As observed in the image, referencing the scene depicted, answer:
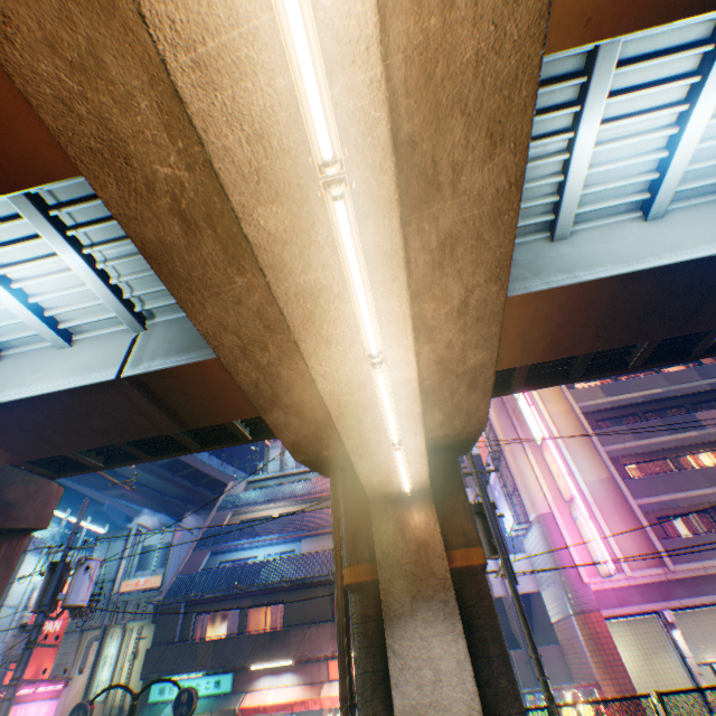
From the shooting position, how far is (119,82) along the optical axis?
2990 mm

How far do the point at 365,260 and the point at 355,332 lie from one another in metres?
1.06

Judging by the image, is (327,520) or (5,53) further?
(327,520)

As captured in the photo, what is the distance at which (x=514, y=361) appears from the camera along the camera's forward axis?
7.66 meters

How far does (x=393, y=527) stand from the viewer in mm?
8305

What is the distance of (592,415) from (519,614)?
18.7 metres

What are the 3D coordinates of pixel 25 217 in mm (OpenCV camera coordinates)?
(-5302, -2237, 5703)

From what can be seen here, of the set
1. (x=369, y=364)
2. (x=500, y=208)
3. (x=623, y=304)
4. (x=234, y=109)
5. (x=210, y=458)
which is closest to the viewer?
(x=234, y=109)

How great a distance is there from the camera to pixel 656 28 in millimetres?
3734

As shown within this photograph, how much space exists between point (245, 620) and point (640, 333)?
74.6 feet

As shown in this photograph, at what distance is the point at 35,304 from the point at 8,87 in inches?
197

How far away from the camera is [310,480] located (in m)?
28.2

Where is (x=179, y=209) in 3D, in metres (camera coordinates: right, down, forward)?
(-1.90, -1.58, 3.81)

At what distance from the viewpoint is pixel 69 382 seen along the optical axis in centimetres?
705

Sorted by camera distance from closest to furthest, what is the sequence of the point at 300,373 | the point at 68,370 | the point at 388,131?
1. the point at 388,131
2. the point at 300,373
3. the point at 68,370

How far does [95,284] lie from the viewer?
22.0 ft

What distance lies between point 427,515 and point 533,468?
15818 millimetres

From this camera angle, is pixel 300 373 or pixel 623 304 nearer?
pixel 300 373

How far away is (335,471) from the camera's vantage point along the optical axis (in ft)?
33.7

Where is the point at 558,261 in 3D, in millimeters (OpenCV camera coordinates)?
(3707, -1787, 6609)

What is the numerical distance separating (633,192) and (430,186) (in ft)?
17.9

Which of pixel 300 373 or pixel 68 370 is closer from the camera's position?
pixel 300 373

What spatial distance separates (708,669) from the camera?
787 inches
